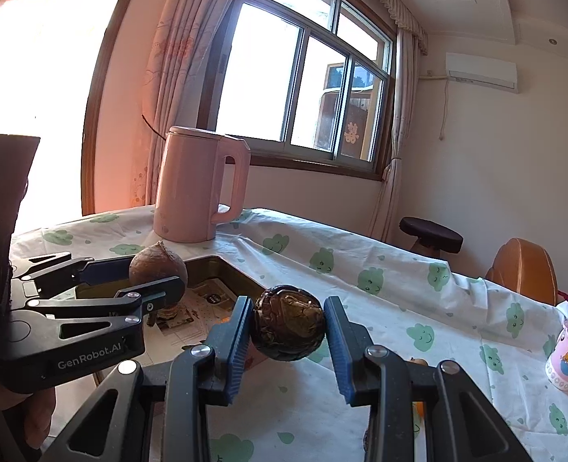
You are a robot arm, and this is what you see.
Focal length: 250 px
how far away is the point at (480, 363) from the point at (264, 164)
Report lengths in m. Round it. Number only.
1.36

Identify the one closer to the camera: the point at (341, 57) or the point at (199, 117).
point at (199, 117)

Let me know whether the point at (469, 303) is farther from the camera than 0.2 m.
Yes.

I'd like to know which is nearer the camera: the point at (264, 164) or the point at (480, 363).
point at (480, 363)

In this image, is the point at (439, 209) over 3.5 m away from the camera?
No.

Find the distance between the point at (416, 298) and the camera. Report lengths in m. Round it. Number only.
0.35

